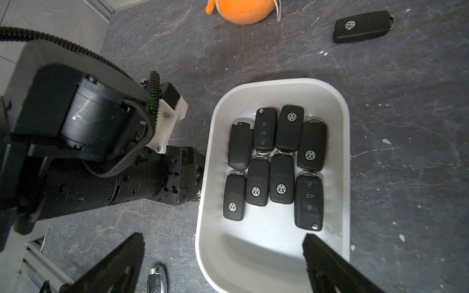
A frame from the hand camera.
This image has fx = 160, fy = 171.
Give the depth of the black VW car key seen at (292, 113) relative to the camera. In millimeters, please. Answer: 239 millimeters.
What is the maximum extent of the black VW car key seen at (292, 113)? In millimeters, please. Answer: 65 millimeters or so.
